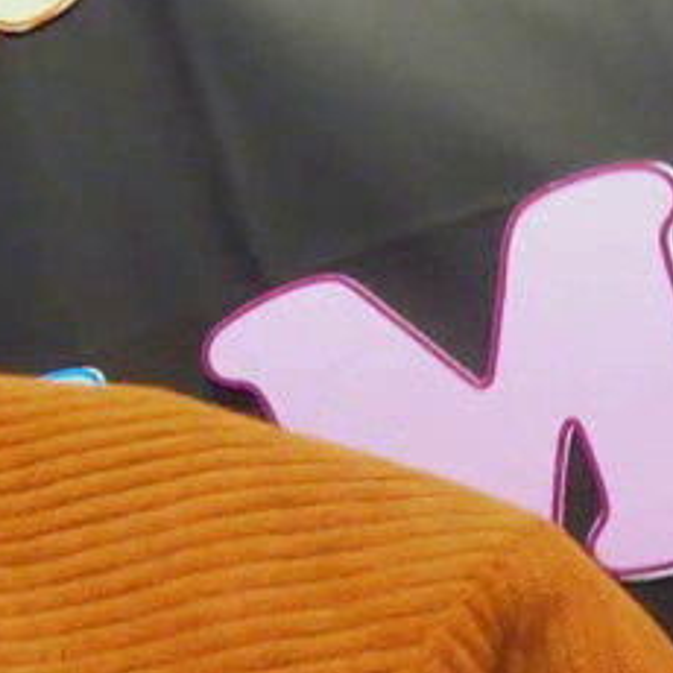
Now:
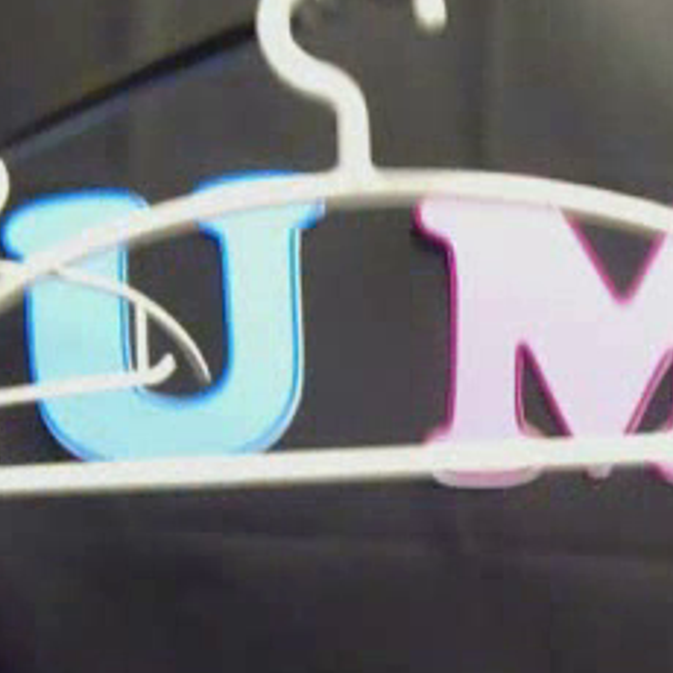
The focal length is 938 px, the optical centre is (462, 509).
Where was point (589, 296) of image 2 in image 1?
[443, 392]
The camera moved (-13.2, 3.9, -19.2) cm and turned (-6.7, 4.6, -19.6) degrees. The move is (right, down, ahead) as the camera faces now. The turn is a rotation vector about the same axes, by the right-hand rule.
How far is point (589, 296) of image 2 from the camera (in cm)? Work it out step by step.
Match in image 1: (443, 392)
Lens distortion: too large to triangulate
Estimated depth: about 84.3 cm
